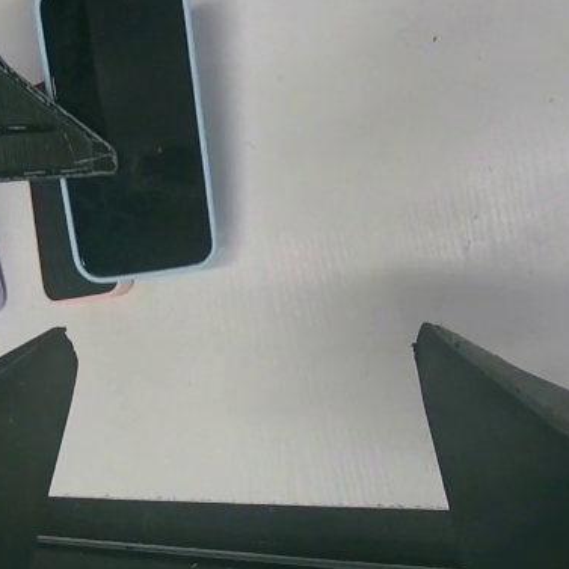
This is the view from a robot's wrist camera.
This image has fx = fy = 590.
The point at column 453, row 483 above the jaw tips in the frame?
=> No.
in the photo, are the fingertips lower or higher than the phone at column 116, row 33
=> The fingertips are lower in the photo.
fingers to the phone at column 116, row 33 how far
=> About 22.8 cm from the phone at column 116, row 33.
